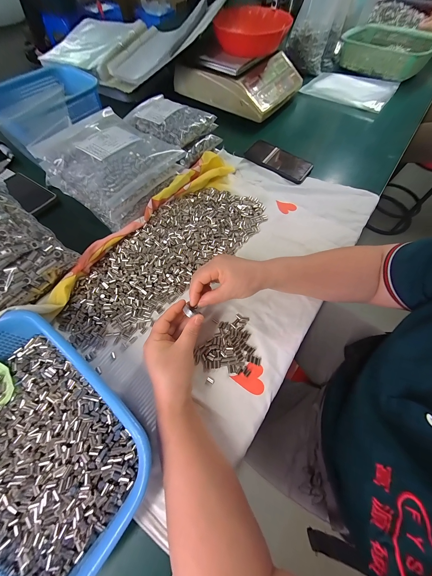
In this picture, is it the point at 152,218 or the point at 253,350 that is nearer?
the point at 253,350

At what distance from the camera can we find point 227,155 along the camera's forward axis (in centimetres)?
52.7

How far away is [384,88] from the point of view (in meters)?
0.638

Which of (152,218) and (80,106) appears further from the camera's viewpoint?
(80,106)

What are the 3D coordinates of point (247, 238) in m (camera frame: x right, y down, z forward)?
(0.065, -0.099, 0.411)

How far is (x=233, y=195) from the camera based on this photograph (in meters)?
0.459

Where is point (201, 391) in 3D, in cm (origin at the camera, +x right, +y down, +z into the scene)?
(-2.1, 14.7, 28.9)

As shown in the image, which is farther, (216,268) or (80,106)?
(80,106)

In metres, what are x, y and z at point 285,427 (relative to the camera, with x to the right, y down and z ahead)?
(0.131, 0.265, 0.384)

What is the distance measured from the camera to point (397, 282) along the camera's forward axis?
0.281 metres

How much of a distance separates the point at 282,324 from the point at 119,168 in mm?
382

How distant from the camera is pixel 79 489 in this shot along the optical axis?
0.701ft

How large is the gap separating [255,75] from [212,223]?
19.56 inches

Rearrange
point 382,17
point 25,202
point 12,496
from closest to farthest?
1. point 12,496
2. point 25,202
3. point 382,17

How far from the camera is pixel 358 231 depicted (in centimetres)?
41.4

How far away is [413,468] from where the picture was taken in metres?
0.156

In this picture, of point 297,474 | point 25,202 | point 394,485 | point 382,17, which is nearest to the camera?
point 394,485

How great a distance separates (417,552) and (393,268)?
0.904ft

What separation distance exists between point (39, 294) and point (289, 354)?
40.3cm

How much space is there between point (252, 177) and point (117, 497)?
60.2 cm

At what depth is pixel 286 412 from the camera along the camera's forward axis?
15.83 inches

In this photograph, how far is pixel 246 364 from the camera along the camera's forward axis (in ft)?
0.994

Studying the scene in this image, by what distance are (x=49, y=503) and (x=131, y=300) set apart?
242 mm
